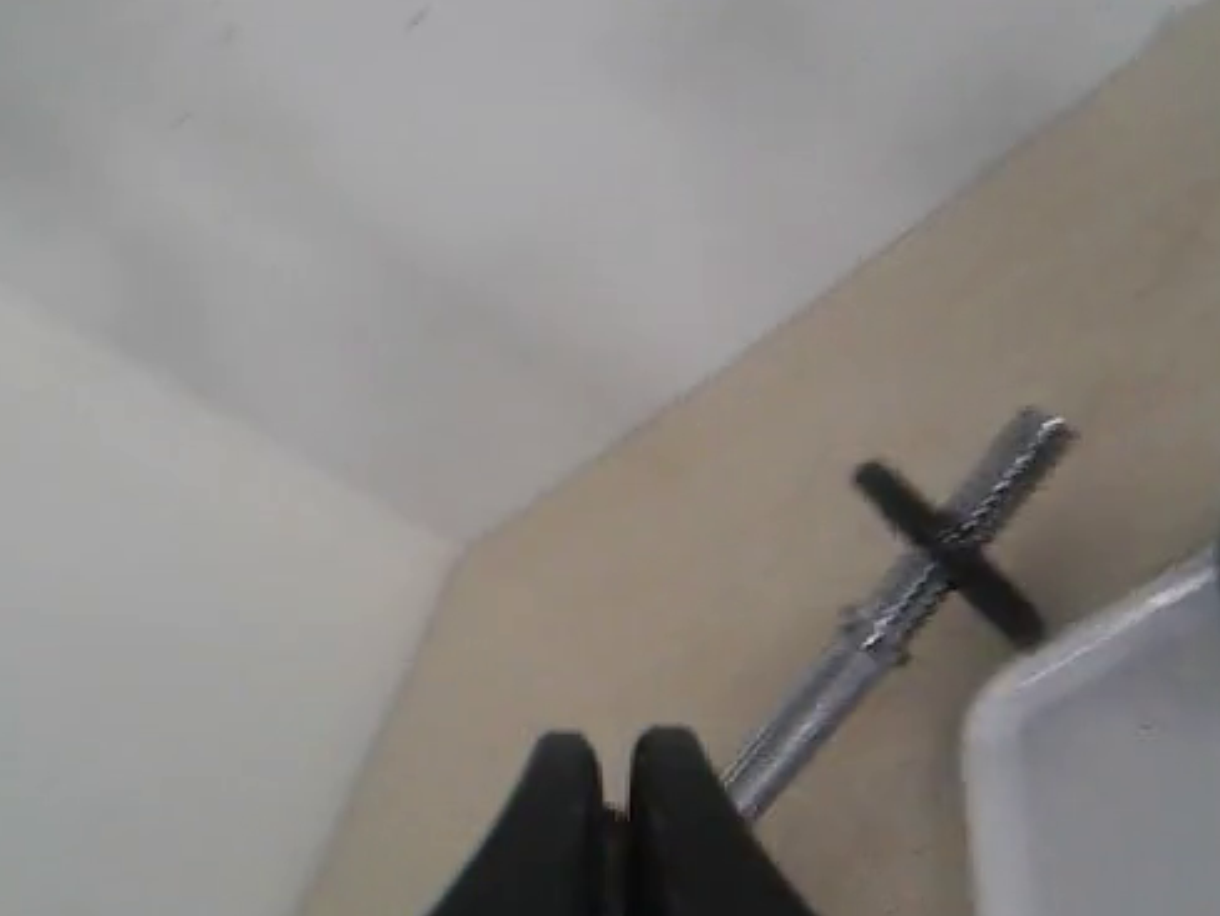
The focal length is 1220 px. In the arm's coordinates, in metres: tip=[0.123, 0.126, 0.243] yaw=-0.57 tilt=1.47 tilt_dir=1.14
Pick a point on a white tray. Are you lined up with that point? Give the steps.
White tray: at (1166, 889)
Where the gripper would land if it went straight down: below the picture
Offset right in the picture ≈ -0.056 m
Offset up in the picture ≈ 0.172 m
Picture right, in the arm's axes = (cos(yaw), sin(yaw)) = (cos(-0.57), sin(-0.57)) = (0.842, -0.540)
Picture up, in the arm's axes = (-sin(yaw), cos(yaw)) = (0.540, 0.842)
Move = offset right * picture right + offset up * picture up = -0.056 * (0.842, -0.540) + 0.172 * (0.540, 0.842) = (0.046, 0.175) m
Goal = tip + move = (0.123, 0.126) + (0.046, 0.175) = (0.169, 0.301) m
Length of the move = sqrt(0.046^2 + 0.175^2) = 0.181 m
Lined up (within 0.02 m)? 0.181 >= 0.02, so no
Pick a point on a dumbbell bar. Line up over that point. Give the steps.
Dumbbell bar: at (867, 648)
Where the gripper would land if it went straight down: below the picture
Offset right in the picture ≈ -0.098 m
Offset up in the picture ≈ 0.291 m
Picture right, in the arm's axes = (cos(yaw), sin(yaw)) = (cos(-0.57), sin(-0.57)) = (0.842, -0.540)
Picture up, in the arm's axes = (-sin(yaw), cos(yaw)) = (0.540, 0.842)
Move = offset right * picture right + offset up * picture up = -0.098 * (0.842, -0.540) + 0.291 * (0.540, 0.842) = (0.075, 0.298) m
Goal = tip + move = (0.123, 0.126) + (0.075, 0.298) = (0.198, 0.424) m
Length of the move = sqrt(0.075^2 + 0.298^2) = 0.307 m
Already lined up (within 0.02 m)? 0.307 >= 0.02, so no
